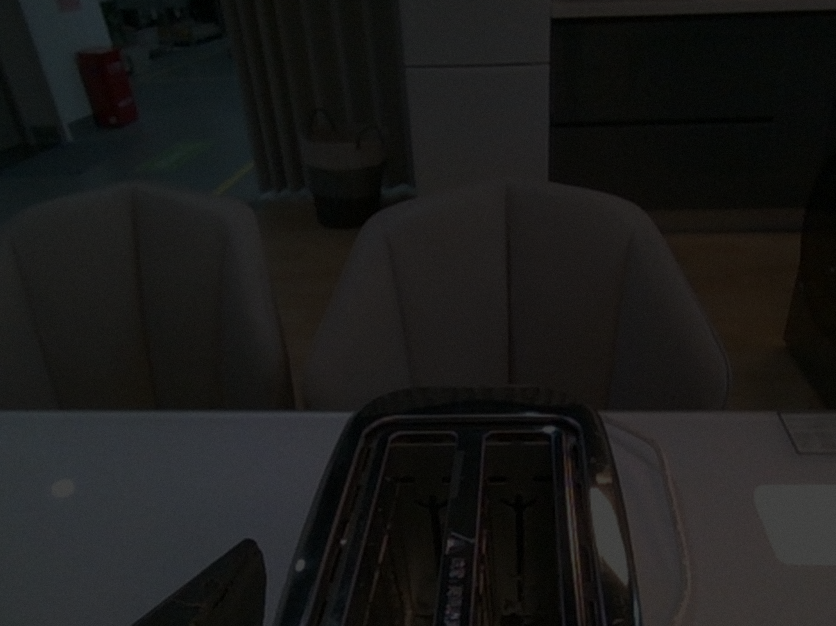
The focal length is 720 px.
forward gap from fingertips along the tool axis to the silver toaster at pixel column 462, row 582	15 cm
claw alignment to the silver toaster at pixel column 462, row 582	2 cm left, 15 cm down
